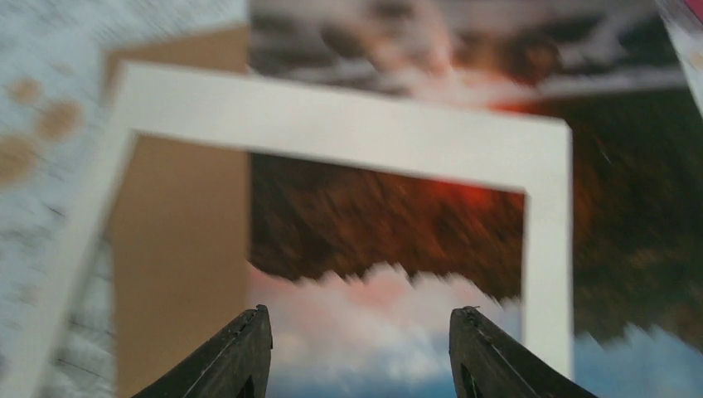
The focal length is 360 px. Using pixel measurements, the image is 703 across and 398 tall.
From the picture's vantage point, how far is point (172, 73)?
9.96 inches

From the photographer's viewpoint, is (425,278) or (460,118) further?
(460,118)

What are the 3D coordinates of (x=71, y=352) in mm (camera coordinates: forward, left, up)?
(200, 158, -87)

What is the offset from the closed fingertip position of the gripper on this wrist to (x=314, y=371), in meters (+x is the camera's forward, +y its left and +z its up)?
(0.098, 0.023, -0.060)

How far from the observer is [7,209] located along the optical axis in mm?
226

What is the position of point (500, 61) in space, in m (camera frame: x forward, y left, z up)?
(0.250, -0.103, 0.095)

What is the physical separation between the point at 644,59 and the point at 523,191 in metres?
0.14

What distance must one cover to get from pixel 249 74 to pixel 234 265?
0.434 feet

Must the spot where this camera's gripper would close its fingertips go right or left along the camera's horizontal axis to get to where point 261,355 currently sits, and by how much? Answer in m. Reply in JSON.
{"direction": "left", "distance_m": 0.024}

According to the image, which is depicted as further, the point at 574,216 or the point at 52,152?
the point at 52,152

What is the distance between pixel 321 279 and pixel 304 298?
0.01 m

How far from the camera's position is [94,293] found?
208mm

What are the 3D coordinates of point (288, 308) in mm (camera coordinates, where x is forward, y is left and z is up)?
(203, 37, -62)

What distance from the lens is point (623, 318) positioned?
0.650ft

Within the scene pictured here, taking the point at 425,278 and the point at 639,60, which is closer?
the point at 425,278

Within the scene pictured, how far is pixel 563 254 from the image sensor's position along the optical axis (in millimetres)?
209

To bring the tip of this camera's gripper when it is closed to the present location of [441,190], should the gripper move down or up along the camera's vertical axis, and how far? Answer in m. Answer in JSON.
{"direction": "up", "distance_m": 0.039}

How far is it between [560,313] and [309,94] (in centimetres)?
20.4

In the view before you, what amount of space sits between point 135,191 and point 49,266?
0.215ft

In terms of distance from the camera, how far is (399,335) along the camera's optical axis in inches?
7.78

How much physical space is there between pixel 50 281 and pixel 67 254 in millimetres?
17

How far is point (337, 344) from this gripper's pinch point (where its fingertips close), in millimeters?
112

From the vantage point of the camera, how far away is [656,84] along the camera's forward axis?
0.24 metres

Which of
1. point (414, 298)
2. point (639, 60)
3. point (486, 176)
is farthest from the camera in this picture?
point (639, 60)

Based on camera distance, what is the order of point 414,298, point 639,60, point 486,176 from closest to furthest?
point 414,298 → point 486,176 → point 639,60

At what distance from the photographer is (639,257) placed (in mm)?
208

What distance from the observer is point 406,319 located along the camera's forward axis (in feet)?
0.66
